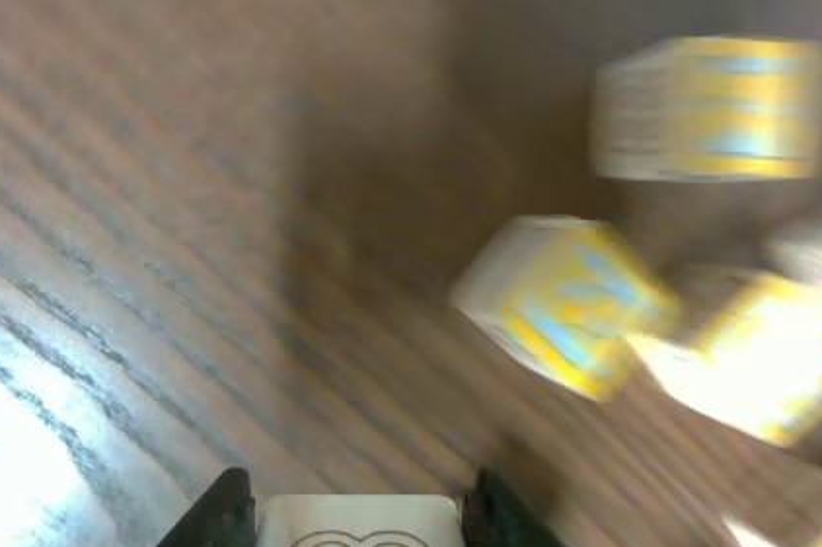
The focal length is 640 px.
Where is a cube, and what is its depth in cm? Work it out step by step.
Location: (708, 111)
Edges: (709, 37), (709, 180)
Span in pixels = 180 − 37 = 143 px
Actual span ≈ 3.2 cm
Depth = focal length × actual span ÷ span in pixels = 640 × 3.2 ÷ 143 = 14.3 cm
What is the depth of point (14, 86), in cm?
14.4
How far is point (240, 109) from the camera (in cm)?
15.3
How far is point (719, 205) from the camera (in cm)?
17.9
